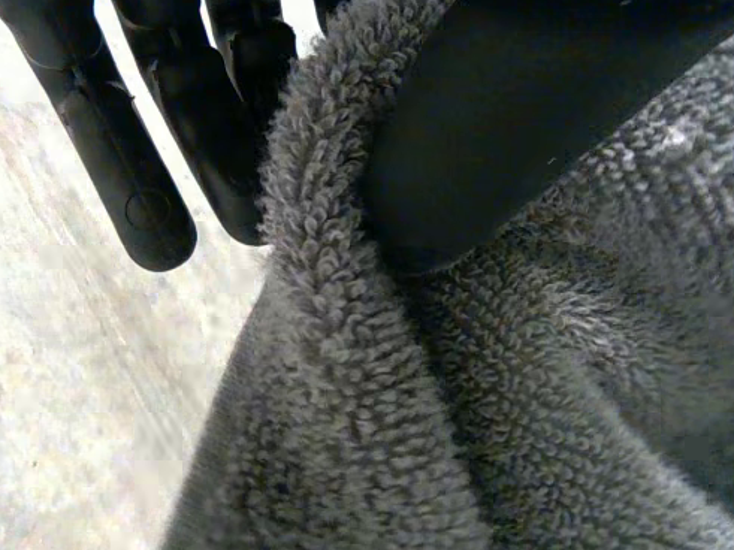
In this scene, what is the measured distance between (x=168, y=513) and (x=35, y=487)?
14.3 centimetres

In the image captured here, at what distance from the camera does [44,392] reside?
24.37 inches

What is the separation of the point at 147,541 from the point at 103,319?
252 mm

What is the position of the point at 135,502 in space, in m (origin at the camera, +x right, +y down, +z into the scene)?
(-0.256, 0.252, 0.641)

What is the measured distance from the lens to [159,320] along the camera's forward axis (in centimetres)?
69.7

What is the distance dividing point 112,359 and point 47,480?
0.140 m

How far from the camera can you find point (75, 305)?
0.653 meters

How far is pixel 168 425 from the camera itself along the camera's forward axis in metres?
0.676

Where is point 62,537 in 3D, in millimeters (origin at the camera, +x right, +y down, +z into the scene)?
(-318, 274, 599)

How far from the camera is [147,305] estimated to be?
0.693m

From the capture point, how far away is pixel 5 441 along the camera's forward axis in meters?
0.591

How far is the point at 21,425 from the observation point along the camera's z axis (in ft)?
1.972

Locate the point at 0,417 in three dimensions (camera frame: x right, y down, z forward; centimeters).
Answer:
(-38.4, 15.0, 59.3)

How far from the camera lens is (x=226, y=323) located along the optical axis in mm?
737

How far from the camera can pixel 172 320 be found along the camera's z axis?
0.705 metres
